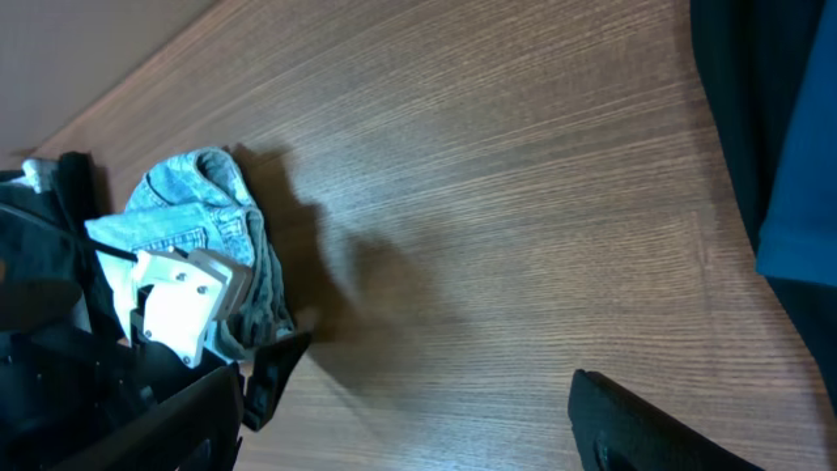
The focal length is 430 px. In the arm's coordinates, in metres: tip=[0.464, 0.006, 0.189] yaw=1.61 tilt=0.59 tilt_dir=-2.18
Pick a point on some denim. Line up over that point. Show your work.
Denim: at (190, 208)
Going straight down, the gripper lands at: (564, 266)
Offset right in the picture ≈ -0.308 m
Offset up in the picture ≈ 0.033 m
Picture right, in the arm's axes = (cos(yaw), sin(yaw)) = (cos(1.61), sin(1.61)) = (-0.039, 0.999)
Picture up, in the arm's axes = (-sin(yaw), cos(yaw)) = (-0.999, -0.039)
Move = offset right * picture right + offset up * picture up = -0.308 * (-0.039, 0.999) + 0.033 * (-0.999, -0.039) = (-0.021, -0.309) m
Goal = tip + move = (0.464, 0.006) + (-0.021, -0.309) = (0.443, -0.303) m
Length of the move = sqrt((-0.021)^2 + (-0.309)^2) = 0.310 m
Lined up before moving (within 0.02 m)? 0.310 >= 0.02, so no
